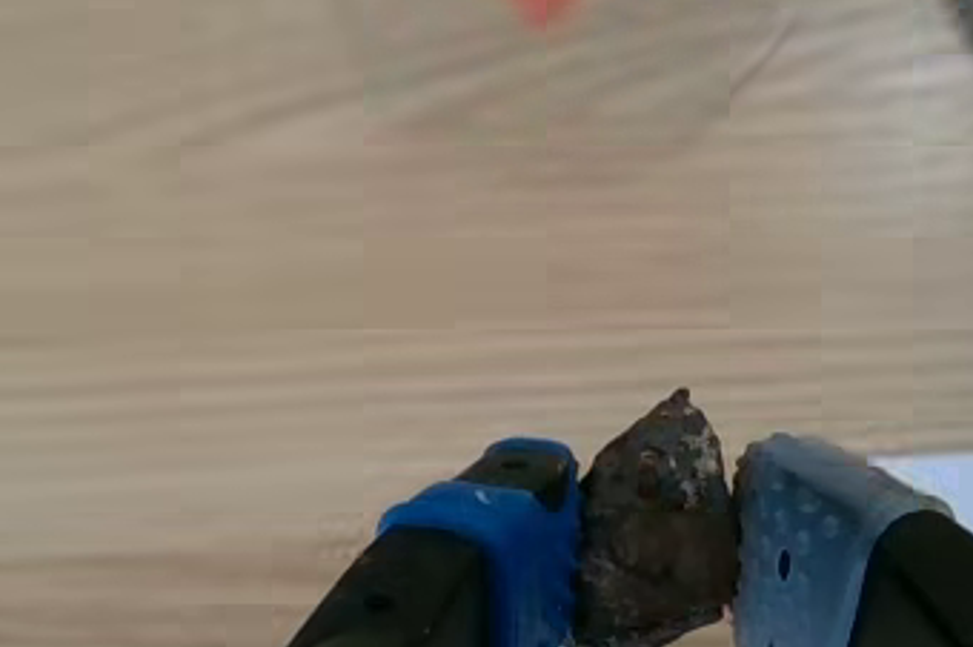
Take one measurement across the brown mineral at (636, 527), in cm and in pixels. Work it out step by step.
Physical span: about 1.8 cm
Edges: (582, 523), (733, 534)
Span in pixels = sqrt((733 - 582)^2 + (534 - 523)^2) = 151 px
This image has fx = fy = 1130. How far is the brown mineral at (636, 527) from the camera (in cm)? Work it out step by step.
Distance = focal length * physical span / span in pixels = 1130 * 1.8 / 151 = 13.5 cm
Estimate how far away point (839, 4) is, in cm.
19.8
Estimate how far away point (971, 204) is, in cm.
19.5
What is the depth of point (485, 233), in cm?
20.5
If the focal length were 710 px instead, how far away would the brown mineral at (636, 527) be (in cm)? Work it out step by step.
Distance = focal length * physical span / span in pixels = 710 * 1.8 / 151 = 8.5 cm
